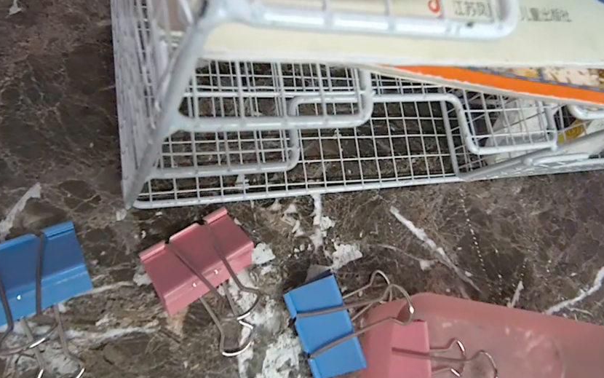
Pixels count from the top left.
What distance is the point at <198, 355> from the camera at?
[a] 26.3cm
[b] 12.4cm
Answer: [a]
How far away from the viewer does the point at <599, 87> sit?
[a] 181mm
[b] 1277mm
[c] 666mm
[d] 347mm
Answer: [a]
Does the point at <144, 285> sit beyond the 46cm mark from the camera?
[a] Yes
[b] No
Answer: [b]
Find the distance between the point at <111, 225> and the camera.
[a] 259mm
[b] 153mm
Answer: [a]
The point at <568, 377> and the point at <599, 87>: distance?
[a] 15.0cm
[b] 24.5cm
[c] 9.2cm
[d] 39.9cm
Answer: [b]
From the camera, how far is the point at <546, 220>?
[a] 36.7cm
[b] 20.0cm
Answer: [a]
